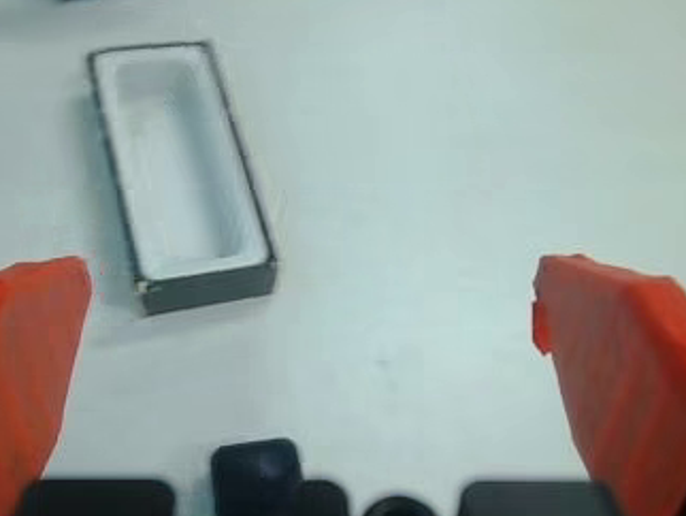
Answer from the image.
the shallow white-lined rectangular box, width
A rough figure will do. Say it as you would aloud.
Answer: Five centimetres.
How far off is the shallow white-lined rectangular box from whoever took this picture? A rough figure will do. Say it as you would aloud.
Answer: Twenty-four centimetres.
